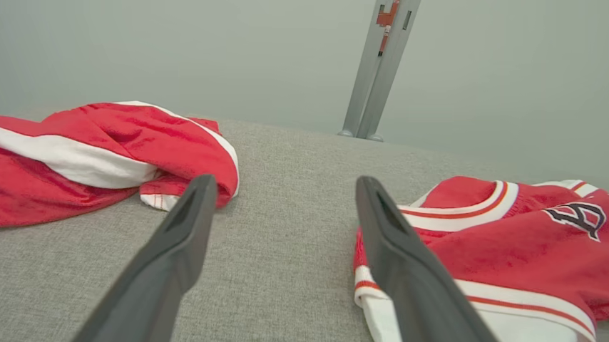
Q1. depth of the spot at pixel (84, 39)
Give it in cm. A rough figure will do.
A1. That's 65 cm.

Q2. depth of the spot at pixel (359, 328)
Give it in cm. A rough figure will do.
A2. That's 21 cm.

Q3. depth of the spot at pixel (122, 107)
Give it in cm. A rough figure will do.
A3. That's 32 cm.

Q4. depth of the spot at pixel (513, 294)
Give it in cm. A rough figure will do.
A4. That's 23 cm.

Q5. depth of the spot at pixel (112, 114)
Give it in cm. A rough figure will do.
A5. That's 27 cm.

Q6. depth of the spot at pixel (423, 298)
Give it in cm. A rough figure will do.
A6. That's 7 cm.

